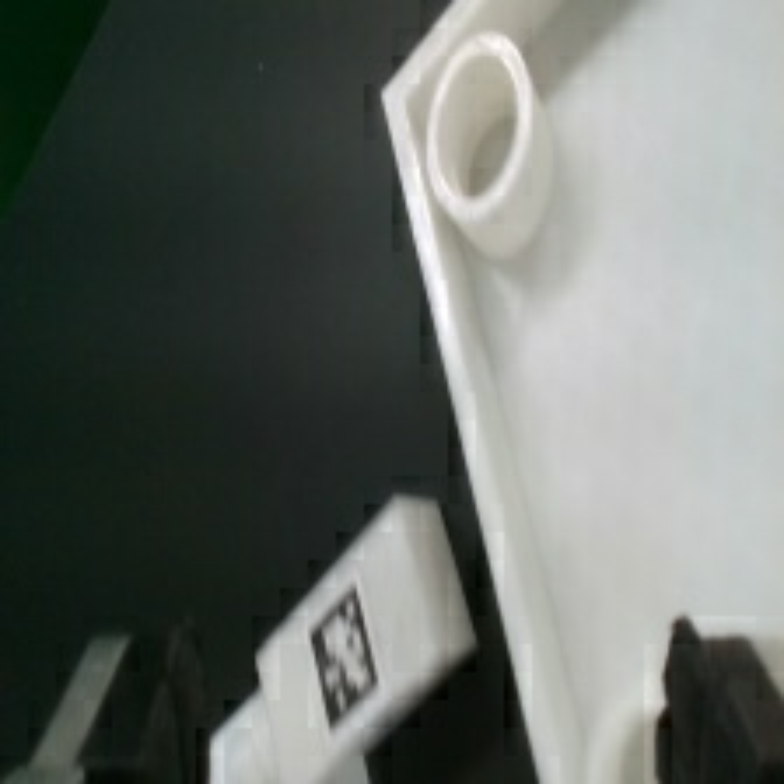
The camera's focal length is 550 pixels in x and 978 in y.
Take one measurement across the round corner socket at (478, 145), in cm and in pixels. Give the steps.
Actual size: about 3.7 cm
Edges: (428, 145), (551, 145)
Size in the image = 551 - 428 = 123 px
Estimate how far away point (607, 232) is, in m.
0.169
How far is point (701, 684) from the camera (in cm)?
7.4
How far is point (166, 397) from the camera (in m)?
0.272
